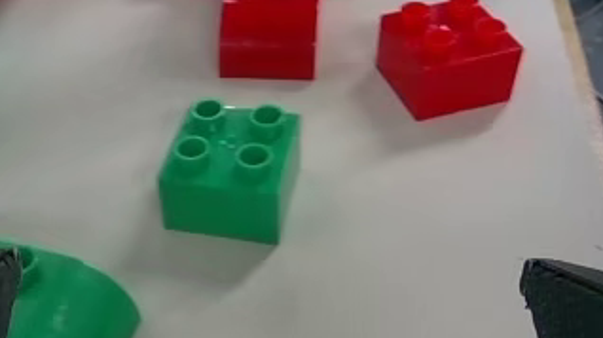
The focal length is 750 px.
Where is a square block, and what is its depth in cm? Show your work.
Pixel: (230, 171)
Edges: (220, 236), (238, 108)
Span in pixels = √((238 - 220)² + (236 - 108)²) = 129 px
Real span ≈ 3.6 cm
Distance from the camera = focal length · real span / span in pixels = 750 · 3.6 / 129 = 20.9 cm
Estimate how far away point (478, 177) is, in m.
0.213
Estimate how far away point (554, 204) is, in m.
0.204
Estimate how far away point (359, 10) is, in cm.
27.6
